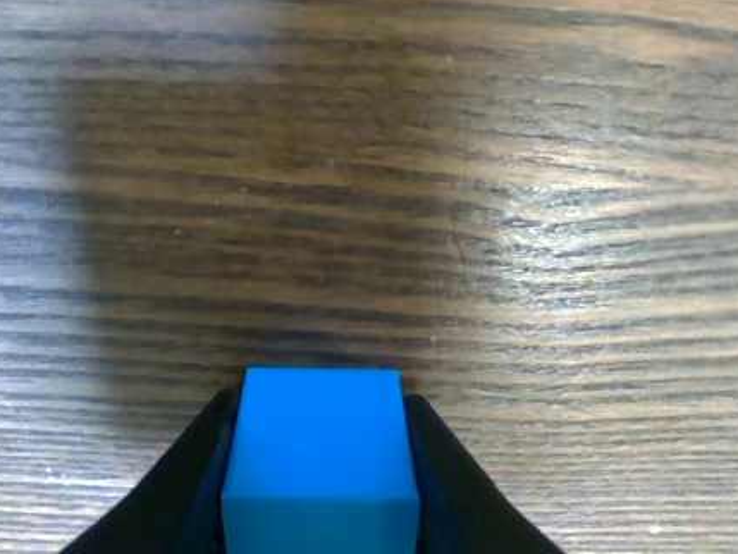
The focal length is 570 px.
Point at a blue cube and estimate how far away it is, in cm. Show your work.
Pixel: (317, 494)
Endpoints: (229, 461), (412, 461)
Size in the image = 412 - 229 = 183 px
True size ≈ 2.4 cm
Distance = focal length * true size / size in the image = 570 * 2.4 / 183 = 7.5 cm
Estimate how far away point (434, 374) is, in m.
0.094
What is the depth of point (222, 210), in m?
0.082
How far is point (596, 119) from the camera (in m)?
0.076
